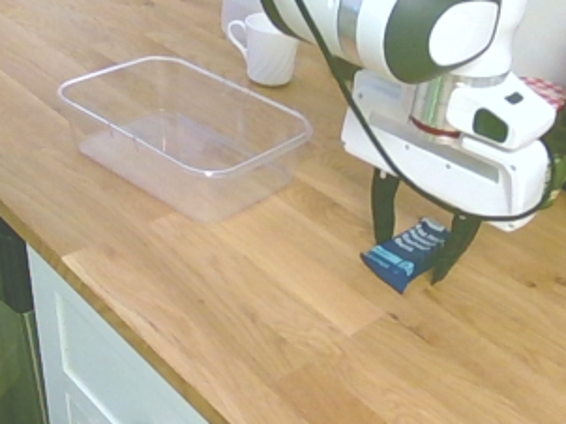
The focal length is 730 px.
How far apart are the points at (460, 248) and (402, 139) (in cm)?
11.4
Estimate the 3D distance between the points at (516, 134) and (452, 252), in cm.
14.9
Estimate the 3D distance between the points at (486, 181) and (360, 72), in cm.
16.5
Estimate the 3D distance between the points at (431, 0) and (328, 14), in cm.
7.9
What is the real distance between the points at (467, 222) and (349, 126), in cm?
14.8
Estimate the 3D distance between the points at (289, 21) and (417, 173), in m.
0.189
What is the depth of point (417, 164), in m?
0.667
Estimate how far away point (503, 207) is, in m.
0.618
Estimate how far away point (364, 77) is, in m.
0.691
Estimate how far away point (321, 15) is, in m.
0.534
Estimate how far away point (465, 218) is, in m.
0.660
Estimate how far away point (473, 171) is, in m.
0.627
